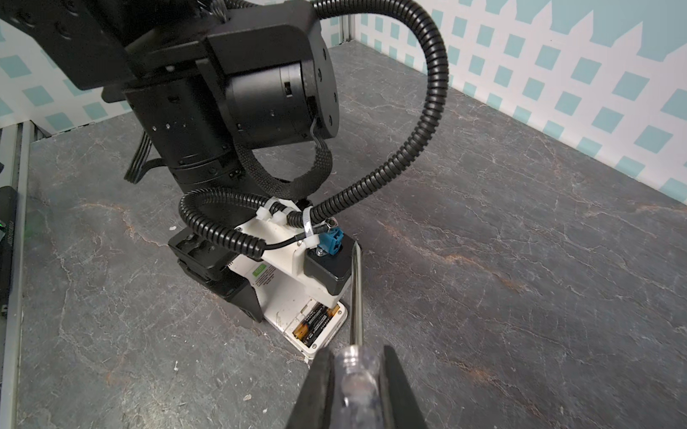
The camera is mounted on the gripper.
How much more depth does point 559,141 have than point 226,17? 28.3cm more distance.
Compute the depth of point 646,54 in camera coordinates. I'd say 34.8cm.
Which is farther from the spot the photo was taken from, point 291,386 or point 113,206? Point 113,206, it's more distant.
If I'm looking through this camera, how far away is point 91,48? It's roughly 13.8cm from the lens.
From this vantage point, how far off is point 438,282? It's 30.5cm away.
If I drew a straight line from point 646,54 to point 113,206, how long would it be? It comes to 74.1cm.
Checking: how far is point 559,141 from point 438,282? It's about 33.5cm.
